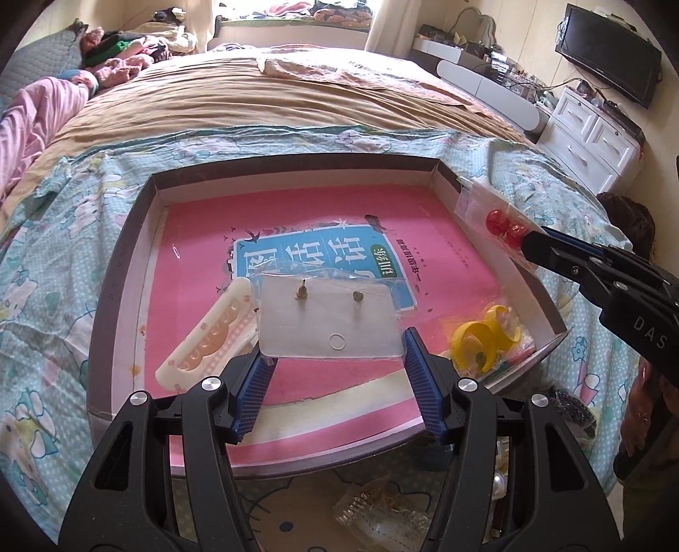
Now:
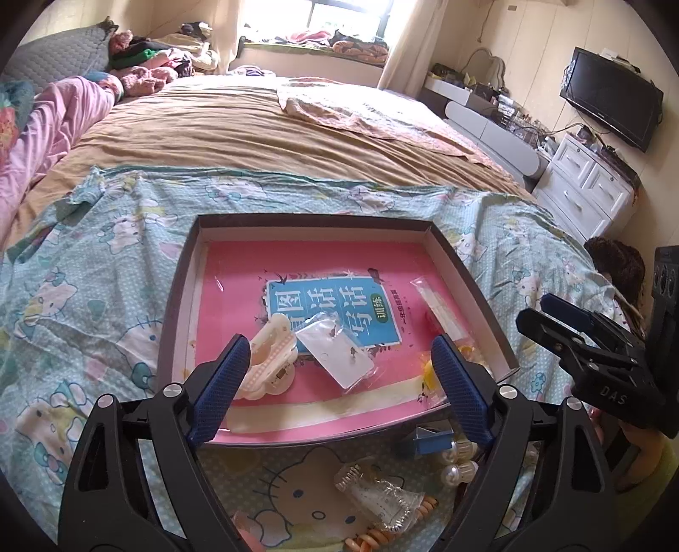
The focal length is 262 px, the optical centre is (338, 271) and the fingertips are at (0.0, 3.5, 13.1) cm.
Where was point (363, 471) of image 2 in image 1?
[373, 499]
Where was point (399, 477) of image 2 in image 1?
[423, 493]
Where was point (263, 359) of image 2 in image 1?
[219, 346]
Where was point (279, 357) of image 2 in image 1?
[239, 340]
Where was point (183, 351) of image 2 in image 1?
[130, 341]
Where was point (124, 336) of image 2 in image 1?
[72, 329]
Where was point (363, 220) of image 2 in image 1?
[353, 157]
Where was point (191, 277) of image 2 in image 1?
[143, 248]
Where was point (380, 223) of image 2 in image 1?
[376, 161]
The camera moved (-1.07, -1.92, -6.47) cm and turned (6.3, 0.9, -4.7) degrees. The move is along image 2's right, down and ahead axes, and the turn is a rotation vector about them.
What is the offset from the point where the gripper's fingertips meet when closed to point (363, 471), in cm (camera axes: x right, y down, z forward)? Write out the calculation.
Match in image 1: (373, 499)
Lens distortion: too large to triangulate
Estimated depth ≈ 14.0 cm
Right of the camera ≈ 1.6 cm
Down from the camera ≈ 13.6 cm
Offset = (right, down, depth) - fingertips = (1.6, 13.6, 14.0) - (0.0, 3.5, 13.1) = (1.6, 10.1, 0.9) cm
Between the fingers? no
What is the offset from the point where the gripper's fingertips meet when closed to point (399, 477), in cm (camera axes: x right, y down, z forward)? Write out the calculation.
Match in image 1: (423, 493)
Lens distortion: too large to triangulate
Estimated depth ≈ 15.4 cm
Right of the camera ≈ 4.7 cm
Down from the camera ≈ 16.2 cm
Offset = (right, down, depth) - fingertips = (4.7, 16.2, 15.4) - (0.0, 3.5, 13.1) = (4.7, 12.7, 2.3) cm
Between the fingers? no
